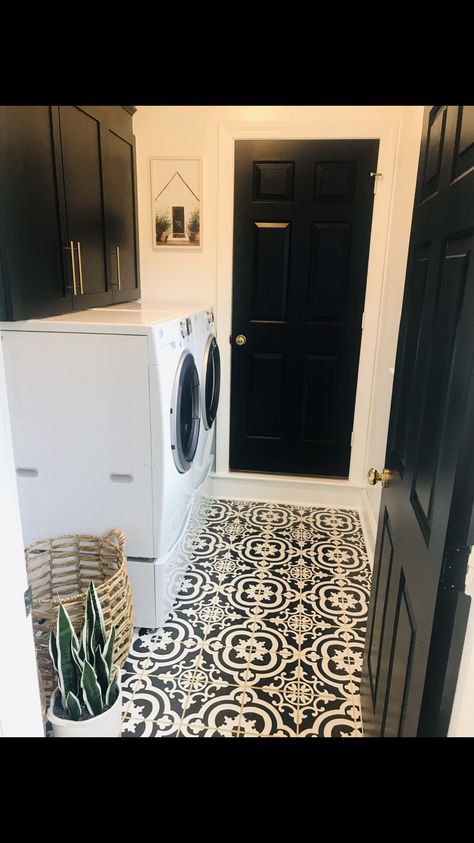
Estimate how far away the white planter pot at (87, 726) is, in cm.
129.3
